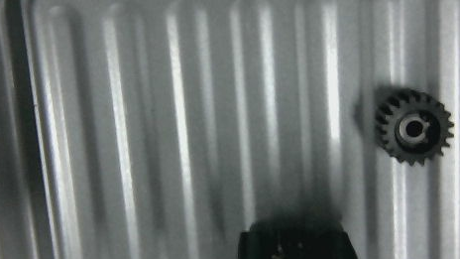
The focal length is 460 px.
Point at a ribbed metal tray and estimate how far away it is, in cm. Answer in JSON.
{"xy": [176, 64], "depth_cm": 15.0}
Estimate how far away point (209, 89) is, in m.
0.15
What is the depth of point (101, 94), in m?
0.15
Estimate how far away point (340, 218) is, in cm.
15.3
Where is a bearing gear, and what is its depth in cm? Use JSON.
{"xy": [412, 120], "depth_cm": 13.7}
